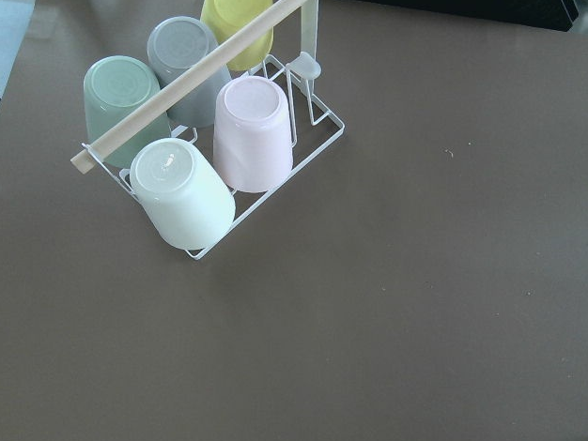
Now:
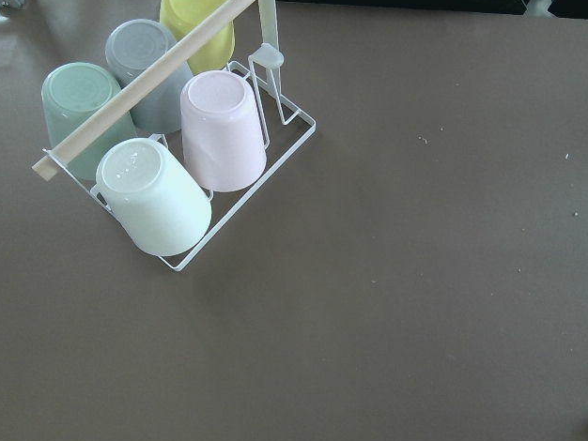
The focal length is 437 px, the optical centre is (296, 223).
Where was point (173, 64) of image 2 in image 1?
[212, 67]
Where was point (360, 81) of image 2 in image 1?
[393, 86]
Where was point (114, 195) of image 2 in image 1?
[145, 194]
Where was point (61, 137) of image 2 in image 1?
[99, 130]
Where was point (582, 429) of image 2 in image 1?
out of view
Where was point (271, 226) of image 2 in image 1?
[290, 225]
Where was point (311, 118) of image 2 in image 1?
[340, 121]
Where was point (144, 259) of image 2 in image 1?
[165, 244]
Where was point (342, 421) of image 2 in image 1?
[339, 419]
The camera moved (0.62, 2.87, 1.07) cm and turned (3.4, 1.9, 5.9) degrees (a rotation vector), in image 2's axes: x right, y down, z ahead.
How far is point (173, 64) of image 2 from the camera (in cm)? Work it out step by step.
In image 1: (212, 67)
Lens distortion: small
With the camera's turn undone = (212, 67) rotated by (-3.4, -1.9, -5.9) degrees = (184, 105)
Parallax in y = 105 - 64 = 41 px
Pixels from centre = 105 - 223 = -118 px
Depth = (focal length × move down - pixels from centre × move ahead) / parallax = (437 × 2.87 - (-118) × 1.07) / 41 = (1254.19 - (-126.26)) / 41 = 1380.45 / 41 = 33.7 cm
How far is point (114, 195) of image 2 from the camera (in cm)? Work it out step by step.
In image 1: (145, 194)
Lens distortion: small
With the camera's turn undone = (145, 194) rotated by (-3.4, -1.9, -5.9) degrees = (128, 236)
Parallax in y = 236 - 195 = 41 px
Pixels from centre = 236 - 223 = 13 px
Depth = (focal length × move down - pixels from centre × move ahead) / parallax = (437 × 2.87 - 13 × 1.07) / 41 = (1254.19 - 13.91) / 41 = 1240.28 / 41 = 30.3 cm
